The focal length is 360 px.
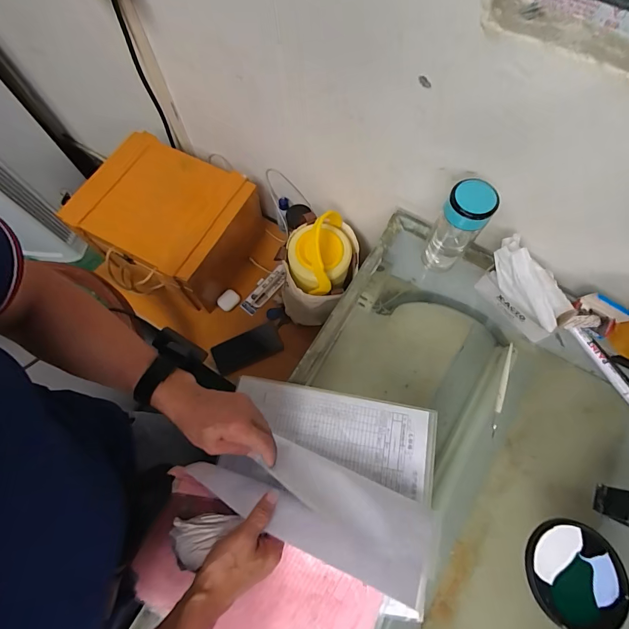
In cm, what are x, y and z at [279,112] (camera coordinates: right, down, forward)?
(-6.9, -39.9, 70.6)

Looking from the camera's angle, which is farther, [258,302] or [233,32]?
[258,302]

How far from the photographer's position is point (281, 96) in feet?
2.19

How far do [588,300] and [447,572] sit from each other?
0.54 meters

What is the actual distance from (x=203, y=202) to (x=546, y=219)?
0.67m

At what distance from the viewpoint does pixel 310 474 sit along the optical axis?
1.548 feet

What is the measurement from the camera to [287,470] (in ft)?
1.57

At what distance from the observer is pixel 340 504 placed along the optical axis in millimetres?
435

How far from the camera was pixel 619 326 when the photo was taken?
1.869 ft

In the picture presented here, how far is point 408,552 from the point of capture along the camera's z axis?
392mm

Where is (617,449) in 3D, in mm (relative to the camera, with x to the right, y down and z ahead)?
(583, 260, 688)

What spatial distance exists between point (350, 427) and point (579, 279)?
445 millimetres

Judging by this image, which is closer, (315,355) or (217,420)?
(217,420)

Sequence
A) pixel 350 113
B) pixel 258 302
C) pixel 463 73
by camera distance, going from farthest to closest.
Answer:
pixel 258 302
pixel 350 113
pixel 463 73

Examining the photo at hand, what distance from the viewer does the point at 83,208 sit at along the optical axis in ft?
2.71

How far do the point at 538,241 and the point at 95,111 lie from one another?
141.6 cm

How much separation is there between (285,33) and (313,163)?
9.42 inches

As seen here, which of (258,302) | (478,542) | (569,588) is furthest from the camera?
(258,302)

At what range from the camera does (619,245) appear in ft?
1.66

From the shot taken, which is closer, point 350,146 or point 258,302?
point 350,146

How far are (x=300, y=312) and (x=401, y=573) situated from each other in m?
0.58

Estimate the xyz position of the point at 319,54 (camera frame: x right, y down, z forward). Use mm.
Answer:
(8, -400, 549)

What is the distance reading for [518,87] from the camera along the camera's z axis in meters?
0.40
